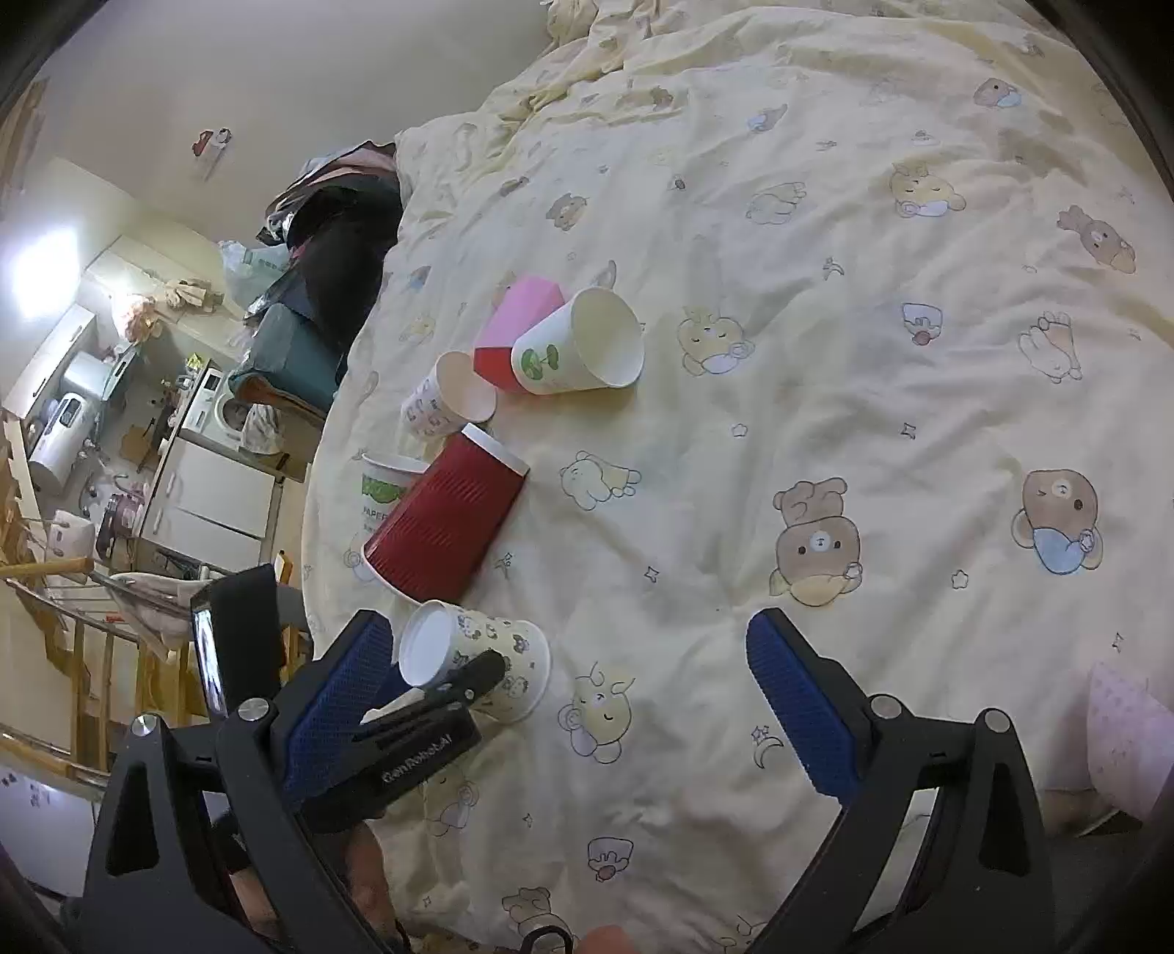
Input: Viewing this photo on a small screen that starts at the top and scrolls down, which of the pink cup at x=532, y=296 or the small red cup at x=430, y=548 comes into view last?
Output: The small red cup.
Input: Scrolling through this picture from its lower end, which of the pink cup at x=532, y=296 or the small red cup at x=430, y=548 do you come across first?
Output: The small red cup.
